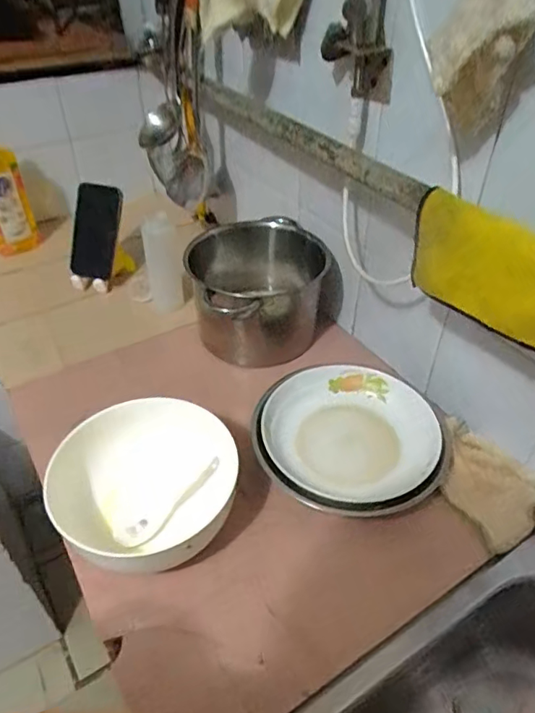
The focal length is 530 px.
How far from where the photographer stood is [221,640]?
1.571 feet

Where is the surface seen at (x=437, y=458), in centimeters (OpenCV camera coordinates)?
(18.2, 10.9, 56.5)

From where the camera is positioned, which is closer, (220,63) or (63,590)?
(220,63)

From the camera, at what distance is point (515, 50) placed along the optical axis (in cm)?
38.8

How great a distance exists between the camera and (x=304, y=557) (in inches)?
20.89

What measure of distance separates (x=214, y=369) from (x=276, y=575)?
0.31 metres

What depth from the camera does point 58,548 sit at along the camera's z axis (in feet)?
4.34

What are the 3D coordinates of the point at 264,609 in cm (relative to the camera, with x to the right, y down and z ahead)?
(-0.2, 23.8, 49.8)

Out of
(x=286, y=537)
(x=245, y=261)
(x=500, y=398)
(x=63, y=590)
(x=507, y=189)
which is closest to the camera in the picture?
(x=507, y=189)

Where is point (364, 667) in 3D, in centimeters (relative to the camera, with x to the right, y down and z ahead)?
(8.3, 26.6, 45.3)

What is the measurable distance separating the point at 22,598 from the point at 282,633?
0.75 metres

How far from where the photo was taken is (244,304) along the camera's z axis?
65.0cm

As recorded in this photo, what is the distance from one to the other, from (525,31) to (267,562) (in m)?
0.50

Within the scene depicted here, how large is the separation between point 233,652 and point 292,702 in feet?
0.22

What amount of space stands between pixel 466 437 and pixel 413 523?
4.89 inches

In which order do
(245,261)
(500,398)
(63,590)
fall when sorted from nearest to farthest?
(500,398) → (245,261) → (63,590)

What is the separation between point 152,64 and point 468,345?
69.7 cm

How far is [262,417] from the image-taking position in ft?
1.98

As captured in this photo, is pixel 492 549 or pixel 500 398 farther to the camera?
pixel 500 398

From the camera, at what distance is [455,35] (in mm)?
378

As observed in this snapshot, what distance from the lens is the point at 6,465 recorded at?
125.6cm

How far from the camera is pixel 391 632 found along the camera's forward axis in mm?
475

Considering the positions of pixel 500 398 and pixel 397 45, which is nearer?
pixel 397 45
